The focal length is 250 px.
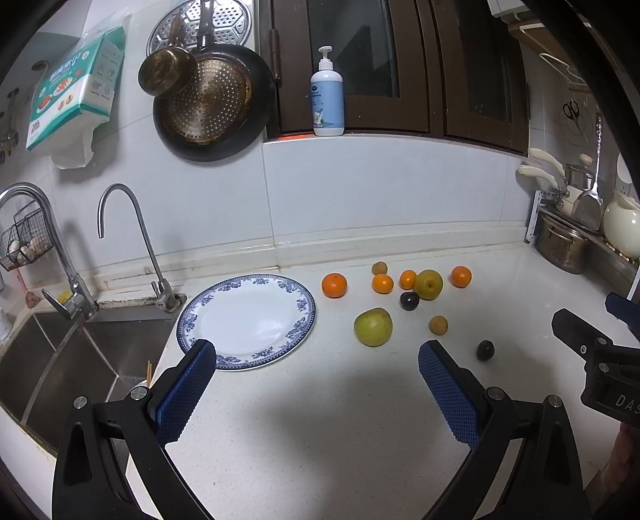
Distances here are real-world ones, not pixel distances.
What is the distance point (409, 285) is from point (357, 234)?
0.160 m

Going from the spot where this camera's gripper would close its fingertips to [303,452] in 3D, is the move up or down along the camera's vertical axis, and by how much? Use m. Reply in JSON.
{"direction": "down", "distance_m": 0.135}

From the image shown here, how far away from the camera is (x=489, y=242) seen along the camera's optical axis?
52.2cm

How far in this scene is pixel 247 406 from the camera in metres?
0.230

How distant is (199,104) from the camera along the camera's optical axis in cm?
28.9

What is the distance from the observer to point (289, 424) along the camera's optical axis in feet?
0.695

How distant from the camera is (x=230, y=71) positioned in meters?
0.267

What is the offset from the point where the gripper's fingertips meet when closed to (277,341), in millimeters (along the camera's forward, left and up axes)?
(177, 51, -56)

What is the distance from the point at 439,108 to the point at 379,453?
2.080 feet

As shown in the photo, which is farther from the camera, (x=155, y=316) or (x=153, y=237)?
(x=153, y=237)

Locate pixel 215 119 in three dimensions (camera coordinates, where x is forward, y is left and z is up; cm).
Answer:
(31.0, 16.1, 24.0)

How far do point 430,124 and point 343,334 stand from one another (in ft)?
1.598

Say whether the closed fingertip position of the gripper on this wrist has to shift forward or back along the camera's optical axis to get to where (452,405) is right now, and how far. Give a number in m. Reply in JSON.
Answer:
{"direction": "back", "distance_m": 0.061}

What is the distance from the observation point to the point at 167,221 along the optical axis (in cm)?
42.3

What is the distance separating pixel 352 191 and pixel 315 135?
13.0cm

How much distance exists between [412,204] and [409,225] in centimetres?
4.8

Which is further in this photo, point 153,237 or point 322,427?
point 153,237

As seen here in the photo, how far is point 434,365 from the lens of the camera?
3.53 inches

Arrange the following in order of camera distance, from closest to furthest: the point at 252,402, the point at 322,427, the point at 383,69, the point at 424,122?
1. the point at 322,427
2. the point at 252,402
3. the point at 383,69
4. the point at 424,122

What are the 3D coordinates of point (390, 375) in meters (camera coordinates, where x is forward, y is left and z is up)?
(0.257, -0.085, -0.120)

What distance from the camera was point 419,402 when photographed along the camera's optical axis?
220mm

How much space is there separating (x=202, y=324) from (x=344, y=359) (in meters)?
0.220

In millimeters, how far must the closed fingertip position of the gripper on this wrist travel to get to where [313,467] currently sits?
148

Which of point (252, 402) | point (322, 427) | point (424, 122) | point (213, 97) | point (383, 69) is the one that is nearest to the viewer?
point (322, 427)

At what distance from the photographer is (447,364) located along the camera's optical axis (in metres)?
0.082

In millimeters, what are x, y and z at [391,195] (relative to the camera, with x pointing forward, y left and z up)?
(456, -146, 150)
